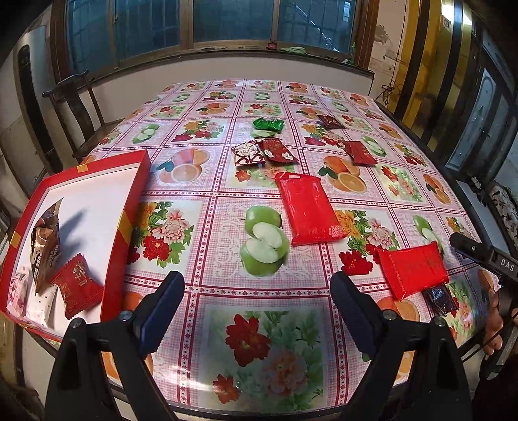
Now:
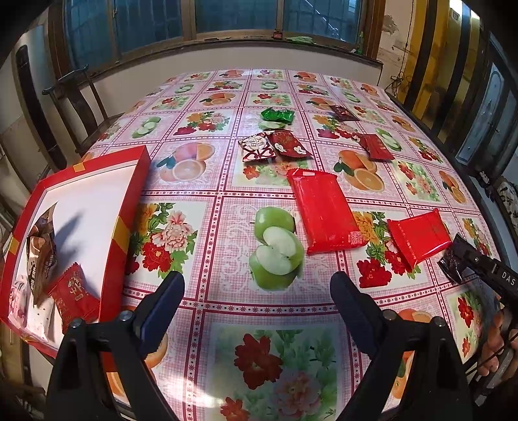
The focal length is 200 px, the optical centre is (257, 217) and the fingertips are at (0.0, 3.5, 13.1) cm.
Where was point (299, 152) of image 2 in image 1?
[286, 158]
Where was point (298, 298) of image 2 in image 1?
[284, 283]
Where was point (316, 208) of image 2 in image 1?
[300, 206]
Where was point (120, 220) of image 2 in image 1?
[125, 214]
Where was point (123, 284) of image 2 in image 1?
[125, 272]
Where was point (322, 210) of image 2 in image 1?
[306, 208]
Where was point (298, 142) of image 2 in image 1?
[286, 149]
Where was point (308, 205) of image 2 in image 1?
[293, 204]
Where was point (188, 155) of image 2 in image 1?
[185, 160]
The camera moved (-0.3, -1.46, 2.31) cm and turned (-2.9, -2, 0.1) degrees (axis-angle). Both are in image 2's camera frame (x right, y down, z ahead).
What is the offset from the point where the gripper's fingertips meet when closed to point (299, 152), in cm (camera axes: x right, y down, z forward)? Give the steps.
Match in image 1: (286, 158)
Lens distortion: small
Corrected for the turn = (286, 158) rotated by (2.9, 2, -0.1) degrees = (294, 146)
Disparity in y = 146 - 152 = -6 px, too small to triangulate
Depth: about 25.8 cm
Right of the camera: about 5.7 cm
Down from the camera: about -8.9 cm
From the fingertips = (right, down, depth) - fingertips = (5.7, -8.9, 25.8) - (0.0, 3.5, 13.1) = (5.7, -12.4, 12.7) cm
Between the fingers? no
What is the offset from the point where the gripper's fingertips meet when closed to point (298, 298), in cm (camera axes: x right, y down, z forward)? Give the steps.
Match in image 1: (284, 283)
Lens distortion: too large to triangulate
Depth: about 14.9 cm
Right of the camera: about 3.3 cm
Down from the camera: about 6.5 cm
From the fingertips = (right, down, depth) - fingertips = (3.3, 6.5, 14.9) - (0.0, 3.5, 13.1) = (3.3, 3.0, 1.8) cm
Between the fingers? no
